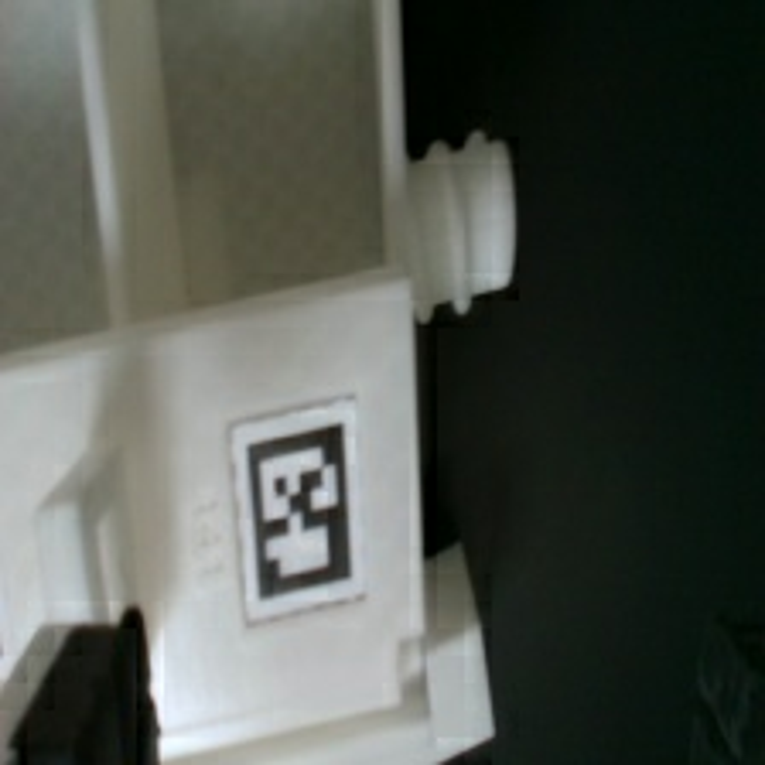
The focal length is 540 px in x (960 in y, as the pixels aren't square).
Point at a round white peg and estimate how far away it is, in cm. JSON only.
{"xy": [469, 213], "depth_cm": 12.3}
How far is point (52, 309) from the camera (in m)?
0.158
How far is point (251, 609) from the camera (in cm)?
11.5
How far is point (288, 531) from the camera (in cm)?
11.3
